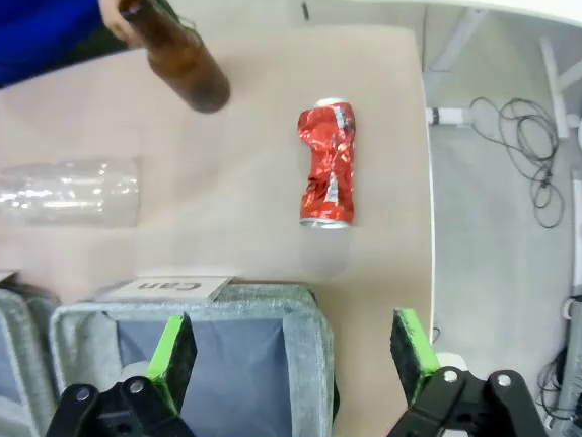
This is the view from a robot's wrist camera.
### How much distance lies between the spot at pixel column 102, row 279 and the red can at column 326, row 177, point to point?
0.294 metres

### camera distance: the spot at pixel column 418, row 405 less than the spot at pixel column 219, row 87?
yep

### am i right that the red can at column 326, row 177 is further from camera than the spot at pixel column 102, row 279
nope

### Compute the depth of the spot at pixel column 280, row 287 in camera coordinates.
0.358 metres

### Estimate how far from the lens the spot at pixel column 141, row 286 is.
0.366 metres

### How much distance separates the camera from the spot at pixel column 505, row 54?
1.237 metres

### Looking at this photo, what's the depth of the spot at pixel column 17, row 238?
0.426 metres

